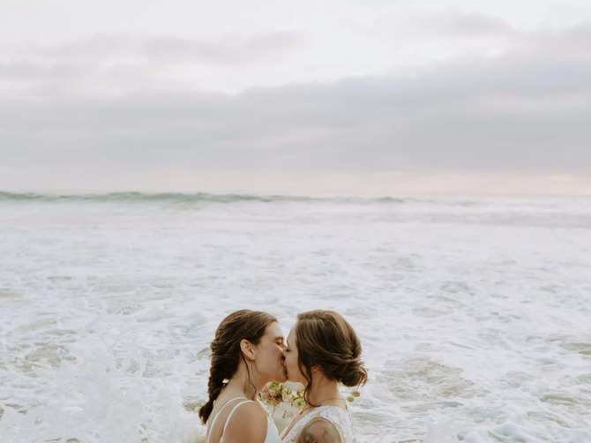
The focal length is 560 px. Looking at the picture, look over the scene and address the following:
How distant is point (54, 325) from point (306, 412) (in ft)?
21.8

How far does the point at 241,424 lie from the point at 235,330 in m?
0.52

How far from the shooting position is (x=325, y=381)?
3.11m

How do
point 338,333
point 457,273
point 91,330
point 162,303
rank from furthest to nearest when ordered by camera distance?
point 457,273 → point 162,303 → point 91,330 → point 338,333

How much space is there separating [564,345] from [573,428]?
2.88 metres

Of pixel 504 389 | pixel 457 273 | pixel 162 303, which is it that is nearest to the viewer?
pixel 504 389

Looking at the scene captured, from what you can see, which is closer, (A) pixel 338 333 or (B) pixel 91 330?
(A) pixel 338 333

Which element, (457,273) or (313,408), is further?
(457,273)

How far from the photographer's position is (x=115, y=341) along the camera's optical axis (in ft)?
26.2

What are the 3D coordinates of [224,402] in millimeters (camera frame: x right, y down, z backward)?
(-396, 1011, -3137)

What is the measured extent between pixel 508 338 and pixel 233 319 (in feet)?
21.1

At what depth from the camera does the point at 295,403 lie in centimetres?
435

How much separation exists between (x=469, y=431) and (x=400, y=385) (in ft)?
4.40

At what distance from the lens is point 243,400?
3.07 metres

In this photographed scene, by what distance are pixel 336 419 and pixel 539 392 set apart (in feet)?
14.1

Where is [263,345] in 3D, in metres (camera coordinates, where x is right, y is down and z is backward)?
(-0.18, 0.71, -3.21)

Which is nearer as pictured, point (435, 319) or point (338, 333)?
point (338, 333)

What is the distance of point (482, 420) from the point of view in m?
5.61

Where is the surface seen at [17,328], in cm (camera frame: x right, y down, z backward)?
(-411, 159, -831)

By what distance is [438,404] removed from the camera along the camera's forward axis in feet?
19.8

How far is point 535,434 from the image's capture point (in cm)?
531

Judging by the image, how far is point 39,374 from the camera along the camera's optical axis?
654 cm

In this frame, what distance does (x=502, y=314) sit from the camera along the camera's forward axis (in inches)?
388
